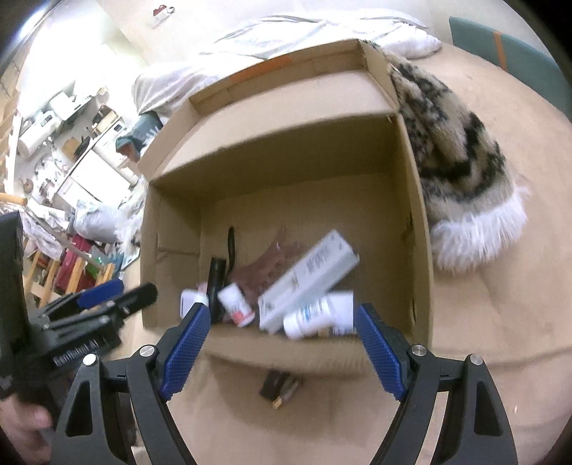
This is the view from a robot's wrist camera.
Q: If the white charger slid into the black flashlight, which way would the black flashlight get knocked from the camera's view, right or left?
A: Left.
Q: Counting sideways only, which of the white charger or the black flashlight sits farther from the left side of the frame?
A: The white charger.
